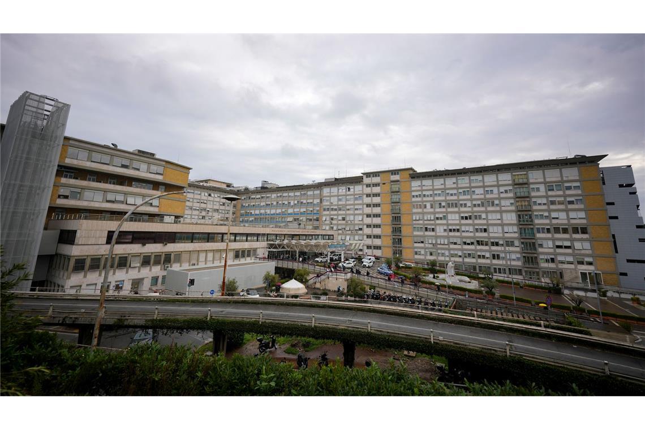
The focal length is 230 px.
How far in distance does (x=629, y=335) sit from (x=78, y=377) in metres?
35.7

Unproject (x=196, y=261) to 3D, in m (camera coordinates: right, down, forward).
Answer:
(-15.86, 5.88, 29.12)

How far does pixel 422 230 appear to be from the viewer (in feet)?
181

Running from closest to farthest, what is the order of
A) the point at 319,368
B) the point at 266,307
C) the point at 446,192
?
the point at 319,368
the point at 266,307
the point at 446,192

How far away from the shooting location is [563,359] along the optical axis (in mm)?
10219

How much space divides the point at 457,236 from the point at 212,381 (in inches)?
2206

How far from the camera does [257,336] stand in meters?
19.6

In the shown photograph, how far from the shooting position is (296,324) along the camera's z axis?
504 inches

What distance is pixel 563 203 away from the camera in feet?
141

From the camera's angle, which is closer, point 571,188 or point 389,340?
point 389,340

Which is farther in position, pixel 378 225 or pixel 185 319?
pixel 378 225

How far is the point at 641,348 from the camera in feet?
34.9

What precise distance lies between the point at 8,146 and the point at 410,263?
193ft

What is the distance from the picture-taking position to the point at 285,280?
3469cm

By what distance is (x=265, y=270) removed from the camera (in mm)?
31609

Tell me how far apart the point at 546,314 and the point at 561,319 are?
3.58ft

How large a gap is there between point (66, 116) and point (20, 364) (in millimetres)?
26663

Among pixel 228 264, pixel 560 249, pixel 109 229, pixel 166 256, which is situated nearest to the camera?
pixel 109 229

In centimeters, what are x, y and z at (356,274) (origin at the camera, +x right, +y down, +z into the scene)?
(512, 908, 3516)

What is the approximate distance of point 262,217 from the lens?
79.1 metres

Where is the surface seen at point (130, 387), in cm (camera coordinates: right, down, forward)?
(-455, 408, 548)

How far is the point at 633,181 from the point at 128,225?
8306 centimetres
